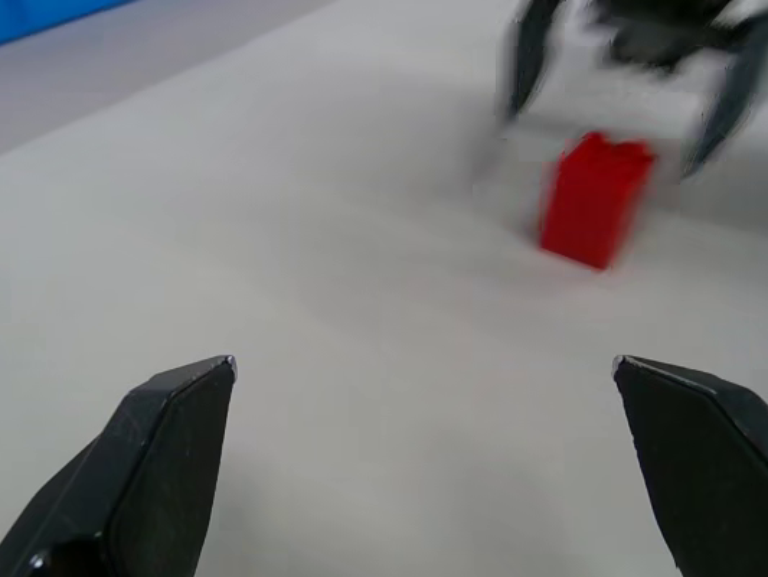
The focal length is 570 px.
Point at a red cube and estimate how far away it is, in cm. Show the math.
Pixel: (603, 176)
Edge pixels: (570, 259), (613, 144)
Size in pixels = √((613 − 570)² + (259 − 144)²) = 123 px
Actual size ≈ 4.5 cm
Distance = focal length × actual size / size in pixels = 570 × 4.5 / 123 = 20.9 cm
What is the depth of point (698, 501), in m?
0.08
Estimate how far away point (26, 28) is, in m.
0.43
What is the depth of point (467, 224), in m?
0.25
